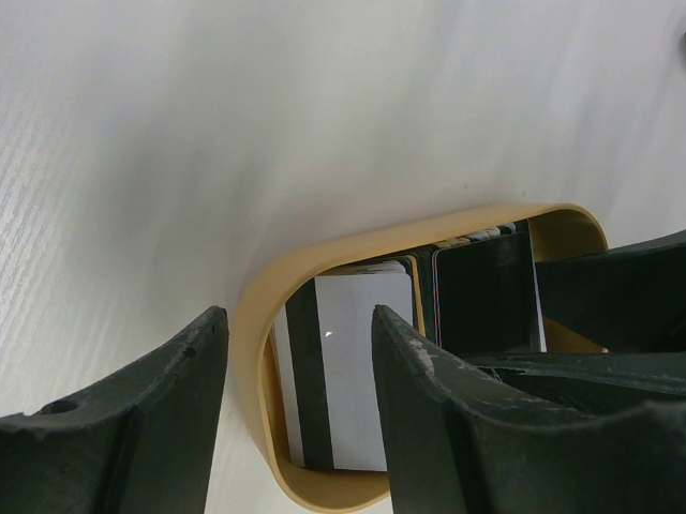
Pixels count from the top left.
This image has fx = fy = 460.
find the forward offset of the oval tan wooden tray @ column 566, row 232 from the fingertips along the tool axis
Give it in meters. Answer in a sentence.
The forward distance from the fingertips along the tool axis to the oval tan wooden tray @ column 566, row 232 is 0.076 meters.
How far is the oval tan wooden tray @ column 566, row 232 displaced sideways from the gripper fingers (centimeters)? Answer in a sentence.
Relative to the jaws, the side-to-side position of the oval tan wooden tray @ column 566, row 232 is 13.5 centimeters right.
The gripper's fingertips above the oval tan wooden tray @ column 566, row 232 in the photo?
No.
